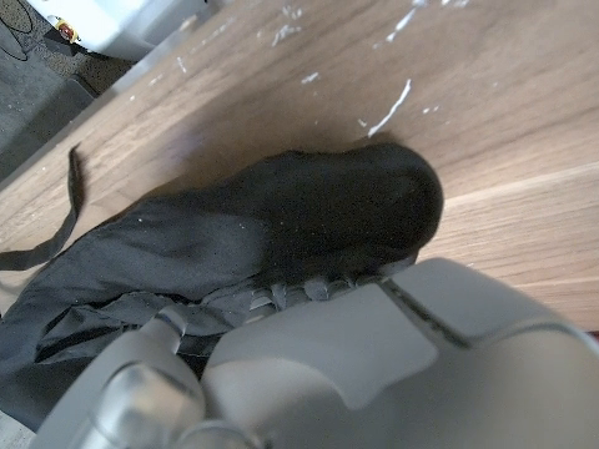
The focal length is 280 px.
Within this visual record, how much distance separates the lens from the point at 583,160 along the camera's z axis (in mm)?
108

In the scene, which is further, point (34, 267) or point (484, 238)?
point (34, 267)

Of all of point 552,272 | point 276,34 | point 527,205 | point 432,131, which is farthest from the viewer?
point 552,272

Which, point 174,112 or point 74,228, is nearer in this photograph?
point 174,112

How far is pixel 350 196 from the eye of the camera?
0.105m

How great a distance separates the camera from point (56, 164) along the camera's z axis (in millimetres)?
108

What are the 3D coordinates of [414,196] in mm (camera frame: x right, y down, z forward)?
(40, -9, 108)

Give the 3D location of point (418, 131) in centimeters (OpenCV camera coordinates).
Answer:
(3.8, -2.8, 9.9)

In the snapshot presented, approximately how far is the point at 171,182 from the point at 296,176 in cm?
5.2

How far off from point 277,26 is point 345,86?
0.025m

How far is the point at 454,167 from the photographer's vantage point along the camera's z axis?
11.0 cm

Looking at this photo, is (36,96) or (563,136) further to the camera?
(36,96)

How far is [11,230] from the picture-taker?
146 millimetres

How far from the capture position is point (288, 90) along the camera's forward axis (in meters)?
0.087

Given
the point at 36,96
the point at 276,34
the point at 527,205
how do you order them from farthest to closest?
the point at 36,96 → the point at 527,205 → the point at 276,34

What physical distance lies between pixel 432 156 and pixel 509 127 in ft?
0.070

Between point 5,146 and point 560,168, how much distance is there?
132.0 centimetres

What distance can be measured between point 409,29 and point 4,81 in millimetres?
1197

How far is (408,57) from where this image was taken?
0.082 metres

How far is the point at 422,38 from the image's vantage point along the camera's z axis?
0.259 ft

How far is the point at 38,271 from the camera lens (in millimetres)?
178

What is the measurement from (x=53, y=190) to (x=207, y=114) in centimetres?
9.5

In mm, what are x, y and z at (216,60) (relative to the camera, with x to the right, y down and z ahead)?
(-25, -44, 80)
